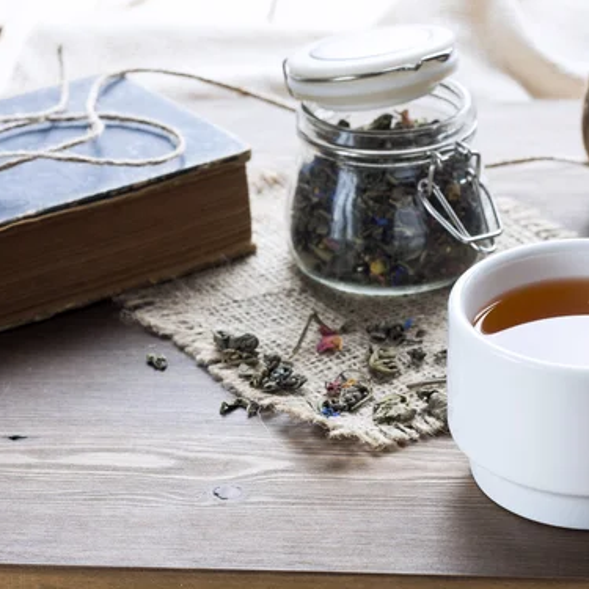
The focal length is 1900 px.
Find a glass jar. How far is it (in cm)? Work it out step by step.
Location: (390, 195)
Edges: (299, 264), (475, 131)
Apparent size = sqrt((475 - 299)^2 + (264 - 131)^2) = 221 px
Physical size: about 8.7 cm
Distance = focal length * physical size / apparent size = 1900 * 8.7 / 221 = 74.8 cm
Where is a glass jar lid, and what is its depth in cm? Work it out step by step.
Location: (373, 66)
Edges: (286, 80), (456, 52)
Apparent size = sqrt((456 - 286)^2 + (80 - 52)^2) = 172 px
Physical size: about 6.6 cm
Distance = focal length * physical size / apparent size = 1900 * 6.6 / 172 = 72.9 cm
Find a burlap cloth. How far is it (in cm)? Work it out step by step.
Location: (288, 311)
Edges: (124, 308), (570, 233)
Apparent size = sqrt((570 - 124)^2 + (308 - 233)^2) = 452 px
Physical size: about 18.0 cm
Distance = focal length * physical size / apparent size = 1900 * 18.0 / 452 = 75.7 cm
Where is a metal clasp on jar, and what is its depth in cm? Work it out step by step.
Location: (448, 209)
Edges: (437, 151), (486, 252)
Apparent size = sqrt((486 - 437)^2 + (252 - 151)^2) = 112 px
Physical size: about 4.4 cm
Distance = focal length * physical size / apparent size = 1900 * 4.4 / 112 = 74.6 cm
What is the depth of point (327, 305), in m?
0.76
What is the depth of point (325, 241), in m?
0.76
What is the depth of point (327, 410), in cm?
68.4
